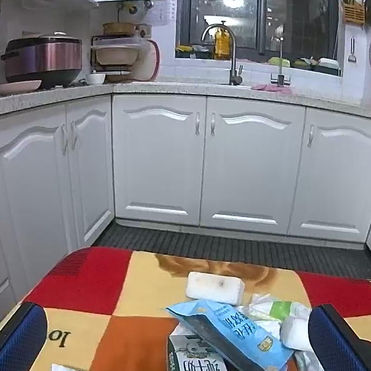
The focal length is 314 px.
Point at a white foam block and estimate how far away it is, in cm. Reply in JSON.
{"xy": [213, 287], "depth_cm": 31.5}
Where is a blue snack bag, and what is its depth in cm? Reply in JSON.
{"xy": [232, 334], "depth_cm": 26.2}
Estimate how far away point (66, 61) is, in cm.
106.6
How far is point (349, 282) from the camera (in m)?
0.431
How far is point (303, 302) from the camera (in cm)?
39.3
